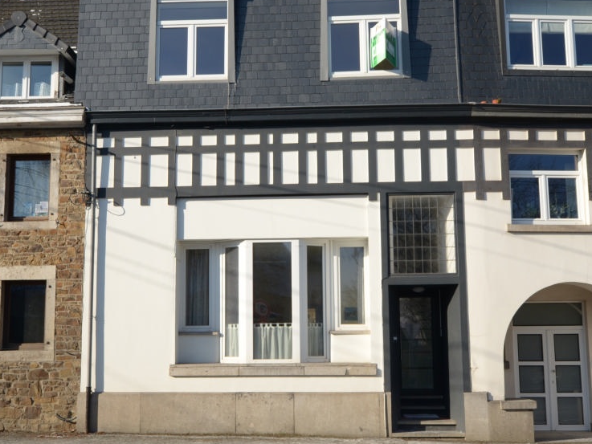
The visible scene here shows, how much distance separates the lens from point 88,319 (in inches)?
541

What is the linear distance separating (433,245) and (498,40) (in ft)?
13.6

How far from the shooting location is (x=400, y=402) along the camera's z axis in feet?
46.7

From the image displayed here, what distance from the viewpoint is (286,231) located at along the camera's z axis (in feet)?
45.7

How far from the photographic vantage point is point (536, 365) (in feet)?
49.0

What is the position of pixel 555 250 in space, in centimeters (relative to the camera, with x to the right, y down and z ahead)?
(471, 52, 1373)

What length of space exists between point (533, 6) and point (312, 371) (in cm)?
820

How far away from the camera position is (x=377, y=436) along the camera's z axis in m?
13.2

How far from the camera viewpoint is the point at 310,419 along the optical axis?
13233mm

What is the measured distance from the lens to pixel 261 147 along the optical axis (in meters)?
14.1

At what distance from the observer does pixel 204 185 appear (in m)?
14.0

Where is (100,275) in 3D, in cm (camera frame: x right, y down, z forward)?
(-361, 99, 1389)

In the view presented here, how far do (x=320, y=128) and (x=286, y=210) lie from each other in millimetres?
1660

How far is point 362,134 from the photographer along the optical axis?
553 inches

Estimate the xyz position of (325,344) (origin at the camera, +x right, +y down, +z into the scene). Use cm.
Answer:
(55, 227, 1394)

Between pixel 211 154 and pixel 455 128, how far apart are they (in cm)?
456

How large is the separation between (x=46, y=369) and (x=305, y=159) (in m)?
6.11

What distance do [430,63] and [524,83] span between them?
180cm
